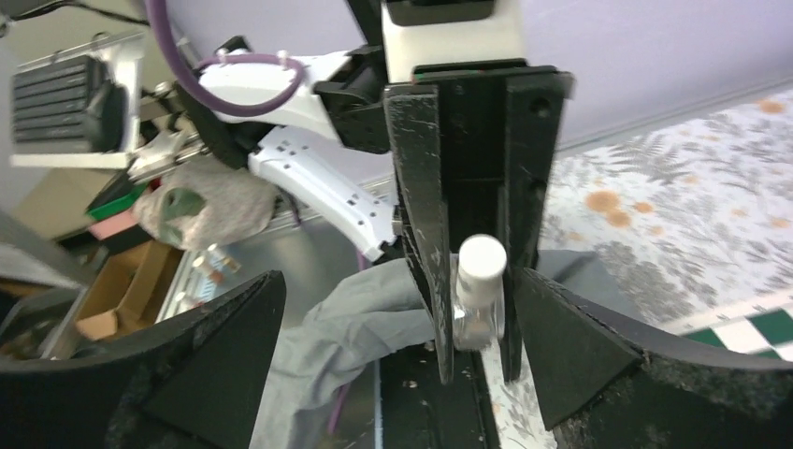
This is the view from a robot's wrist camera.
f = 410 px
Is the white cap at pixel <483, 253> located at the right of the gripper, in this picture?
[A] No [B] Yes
[B] Yes
